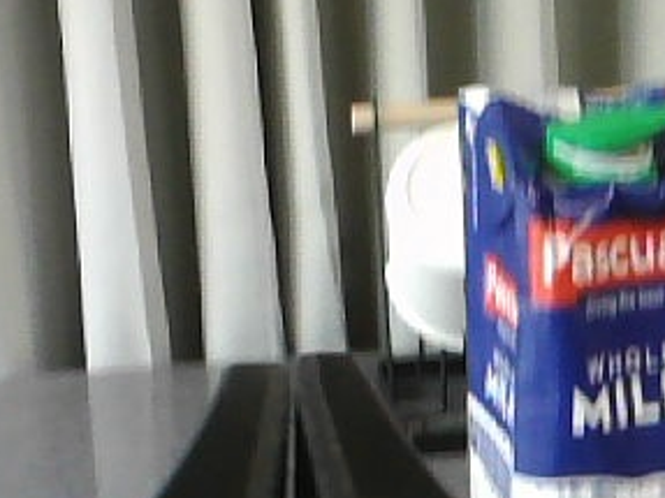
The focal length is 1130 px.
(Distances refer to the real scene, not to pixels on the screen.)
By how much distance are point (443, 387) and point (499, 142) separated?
398 millimetres

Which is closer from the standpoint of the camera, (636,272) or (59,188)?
(636,272)

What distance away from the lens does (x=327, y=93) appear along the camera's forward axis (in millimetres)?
779

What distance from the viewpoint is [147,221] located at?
2.604 feet

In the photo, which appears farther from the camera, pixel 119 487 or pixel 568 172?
pixel 119 487

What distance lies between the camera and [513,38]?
30.13 inches

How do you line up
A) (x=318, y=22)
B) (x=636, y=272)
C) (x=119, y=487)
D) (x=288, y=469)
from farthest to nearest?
(x=318, y=22) → (x=119, y=487) → (x=636, y=272) → (x=288, y=469)

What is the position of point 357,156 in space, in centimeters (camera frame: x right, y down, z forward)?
(1.8, -6.5, 79.5)

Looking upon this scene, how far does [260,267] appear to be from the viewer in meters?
0.80

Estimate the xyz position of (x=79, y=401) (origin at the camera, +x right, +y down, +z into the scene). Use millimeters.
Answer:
(-164, 99, 750)

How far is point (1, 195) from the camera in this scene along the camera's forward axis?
787mm

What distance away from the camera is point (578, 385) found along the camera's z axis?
305 millimetres

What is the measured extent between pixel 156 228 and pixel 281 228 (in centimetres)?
9.0

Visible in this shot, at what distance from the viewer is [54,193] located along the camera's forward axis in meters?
0.81

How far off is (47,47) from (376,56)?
0.23 m

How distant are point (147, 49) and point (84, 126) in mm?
70

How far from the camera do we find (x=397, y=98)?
30.29 inches

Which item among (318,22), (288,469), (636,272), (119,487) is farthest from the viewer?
(318,22)

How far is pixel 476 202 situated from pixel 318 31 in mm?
439

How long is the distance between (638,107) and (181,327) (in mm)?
561

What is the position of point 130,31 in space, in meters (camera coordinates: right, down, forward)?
(-0.138, -0.149, 0.765)

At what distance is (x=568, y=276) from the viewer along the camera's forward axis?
299mm
